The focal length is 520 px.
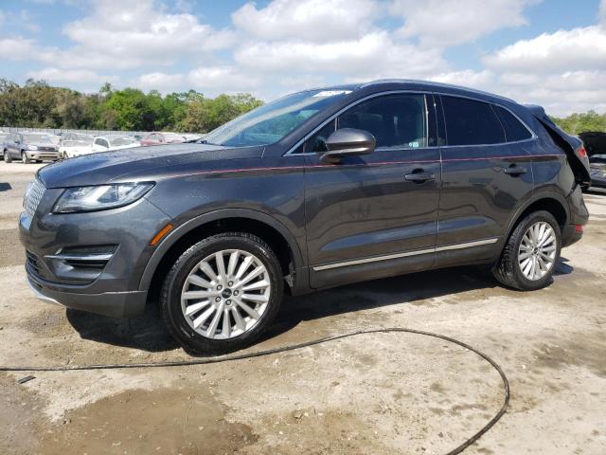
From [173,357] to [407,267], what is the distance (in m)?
1.89

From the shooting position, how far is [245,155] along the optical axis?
3395 mm

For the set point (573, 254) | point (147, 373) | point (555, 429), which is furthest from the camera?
point (573, 254)

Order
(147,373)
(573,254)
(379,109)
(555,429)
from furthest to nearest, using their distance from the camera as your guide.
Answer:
(573,254)
(379,109)
(147,373)
(555,429)

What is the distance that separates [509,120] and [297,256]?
8.18ft

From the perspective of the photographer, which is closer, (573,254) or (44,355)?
(44,355)

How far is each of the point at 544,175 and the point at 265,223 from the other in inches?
111

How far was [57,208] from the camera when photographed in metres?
3.09

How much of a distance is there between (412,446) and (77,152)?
24752mm

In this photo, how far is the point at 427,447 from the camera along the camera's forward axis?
247 centimetres

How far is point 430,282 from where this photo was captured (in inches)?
205

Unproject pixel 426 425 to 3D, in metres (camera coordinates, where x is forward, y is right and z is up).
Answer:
(2.66, 0.64, -1.01)

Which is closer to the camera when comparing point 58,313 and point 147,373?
point 147,373

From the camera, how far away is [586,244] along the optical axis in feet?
24.0

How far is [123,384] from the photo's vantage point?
305 cm

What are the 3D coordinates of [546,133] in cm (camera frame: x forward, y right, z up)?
(490, 231, 89)

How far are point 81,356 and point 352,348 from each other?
181 centimetres

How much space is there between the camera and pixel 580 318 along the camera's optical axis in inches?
168

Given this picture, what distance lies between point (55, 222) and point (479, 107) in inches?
138

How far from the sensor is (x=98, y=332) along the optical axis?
3.81 m

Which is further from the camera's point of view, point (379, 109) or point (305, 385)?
point (379, 109)

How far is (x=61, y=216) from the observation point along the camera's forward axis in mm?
3078

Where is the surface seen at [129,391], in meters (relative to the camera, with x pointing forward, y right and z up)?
(2.97, -1.00, -0.94)
